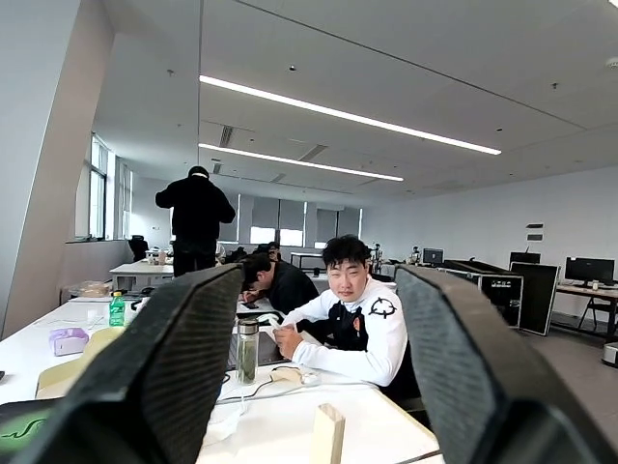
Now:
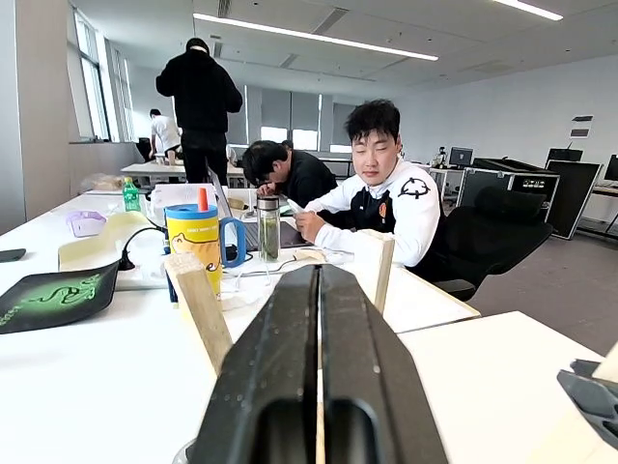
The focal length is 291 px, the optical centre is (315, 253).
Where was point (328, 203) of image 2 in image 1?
[308, 313]
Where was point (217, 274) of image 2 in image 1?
hidden
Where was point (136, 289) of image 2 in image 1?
hidden
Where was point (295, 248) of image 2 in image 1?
[273, 366]
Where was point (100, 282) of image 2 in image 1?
hidden
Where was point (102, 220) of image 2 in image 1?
[85, 339]
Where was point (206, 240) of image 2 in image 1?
hidden
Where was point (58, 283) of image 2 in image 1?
[34, 414]
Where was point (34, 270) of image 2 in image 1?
[11, 397]
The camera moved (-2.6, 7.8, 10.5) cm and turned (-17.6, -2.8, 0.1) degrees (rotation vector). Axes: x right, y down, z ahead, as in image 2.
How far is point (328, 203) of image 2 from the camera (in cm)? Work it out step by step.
Same point in image 1: (308, 313)
Lens distortion: small
Without the rotation = (308, 313) rotated by (17.6, 2.8, -0.1) degrees = (322, 223)
Shift in y = 223 - 203 = 20 px
Pixels from centre = 223 - 253 = -30 px
Depth = (focal length × move down - pixels from centre × move ahead) / shift = (291 × 7.8 - (-30) × 10.5) / 20 = (2269.8 - (-315)) / 20 = 2584.8 / 20 = 129.2 cm
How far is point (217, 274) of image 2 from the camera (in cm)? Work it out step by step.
Same point in image 1: hidden, so can't triangulate
Estimated depth ≈ 52.4 cm
